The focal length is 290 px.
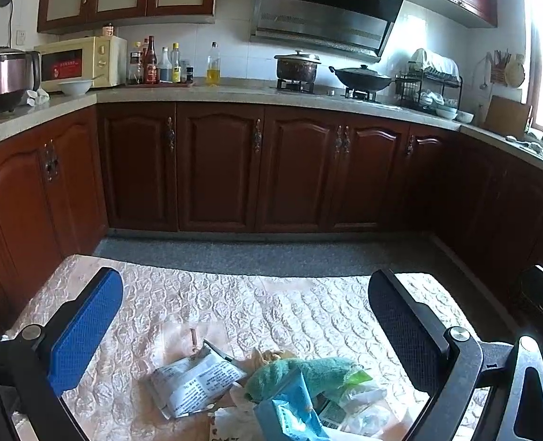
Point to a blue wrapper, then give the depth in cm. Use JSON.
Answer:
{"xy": [295, 432], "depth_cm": 21.4}

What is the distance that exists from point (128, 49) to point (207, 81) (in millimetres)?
547

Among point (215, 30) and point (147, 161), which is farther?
point (215, 30)

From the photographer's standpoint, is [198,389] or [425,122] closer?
[198,389]

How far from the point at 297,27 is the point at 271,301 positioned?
5.442 feet

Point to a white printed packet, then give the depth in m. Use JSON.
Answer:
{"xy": [193, 384], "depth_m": 0.312}

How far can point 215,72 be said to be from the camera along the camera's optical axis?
4.811ft

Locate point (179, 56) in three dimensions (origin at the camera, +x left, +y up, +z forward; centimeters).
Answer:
(54.5, 98.6, 150.7)

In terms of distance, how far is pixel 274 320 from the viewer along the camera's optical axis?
475 millimetres

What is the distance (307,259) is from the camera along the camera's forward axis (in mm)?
1543

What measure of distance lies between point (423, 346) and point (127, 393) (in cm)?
38.1

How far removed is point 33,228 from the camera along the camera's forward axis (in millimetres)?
702

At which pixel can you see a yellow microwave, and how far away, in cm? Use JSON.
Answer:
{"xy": [82, 63], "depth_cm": 111.1}

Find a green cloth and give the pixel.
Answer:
(307, 373)

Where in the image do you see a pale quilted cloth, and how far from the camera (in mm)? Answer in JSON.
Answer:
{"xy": [250, 309], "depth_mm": 493}

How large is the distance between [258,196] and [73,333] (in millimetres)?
1407

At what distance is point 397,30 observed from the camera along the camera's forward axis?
1.637m

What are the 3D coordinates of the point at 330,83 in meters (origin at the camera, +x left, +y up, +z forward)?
(-0.398, 0.870, 1.717)

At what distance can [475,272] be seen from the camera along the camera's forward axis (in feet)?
4.565

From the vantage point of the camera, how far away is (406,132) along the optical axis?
4.684ft

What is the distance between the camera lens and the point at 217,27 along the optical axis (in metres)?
1.472

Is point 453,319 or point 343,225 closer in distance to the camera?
point 453,319
